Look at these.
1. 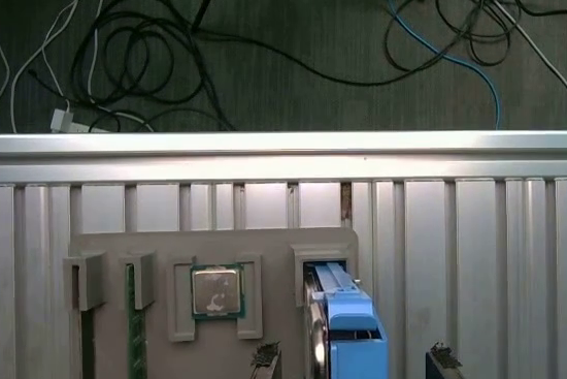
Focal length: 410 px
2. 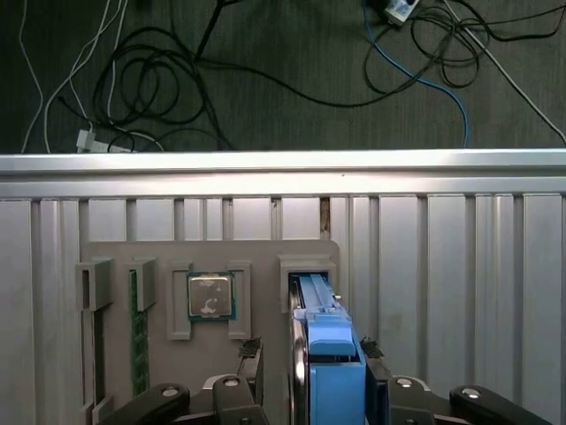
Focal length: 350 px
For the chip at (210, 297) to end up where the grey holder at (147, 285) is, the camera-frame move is 1.8 inches to the left, 0.4 inches up and 0.2 inches back.
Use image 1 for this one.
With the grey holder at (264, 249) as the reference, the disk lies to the right in the picture.
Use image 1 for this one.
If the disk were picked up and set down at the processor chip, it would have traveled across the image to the left.
